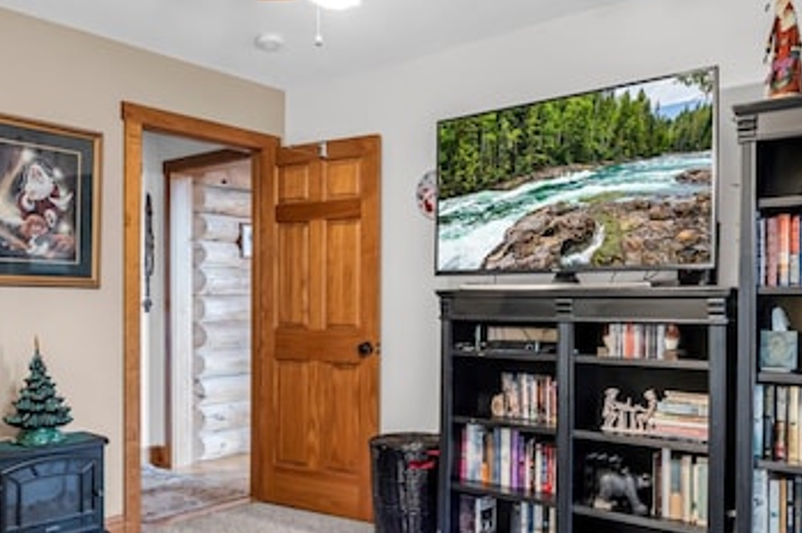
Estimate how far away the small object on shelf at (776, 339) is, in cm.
266.0
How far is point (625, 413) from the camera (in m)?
3.090
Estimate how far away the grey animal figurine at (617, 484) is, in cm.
309.4
